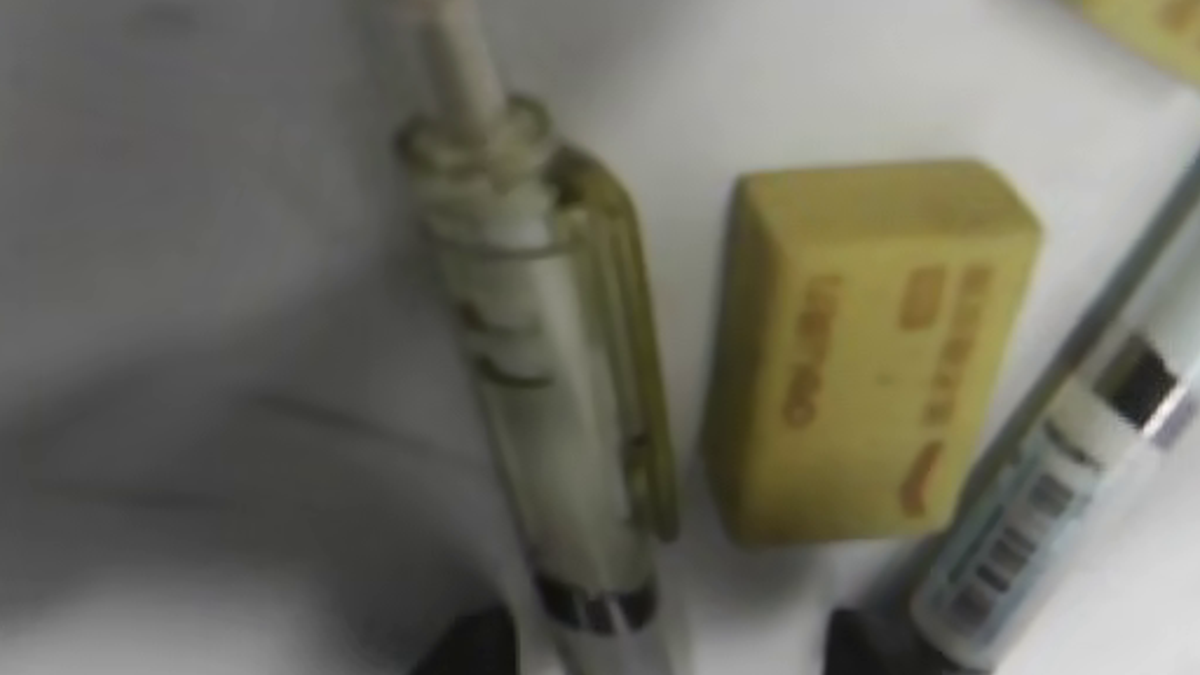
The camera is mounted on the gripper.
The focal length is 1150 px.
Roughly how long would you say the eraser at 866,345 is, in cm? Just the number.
3.3
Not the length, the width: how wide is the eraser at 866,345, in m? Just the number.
0.023
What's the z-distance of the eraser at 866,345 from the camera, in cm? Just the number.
8.7
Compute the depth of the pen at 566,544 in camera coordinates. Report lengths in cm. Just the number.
9.9
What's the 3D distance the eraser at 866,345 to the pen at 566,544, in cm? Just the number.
3.1
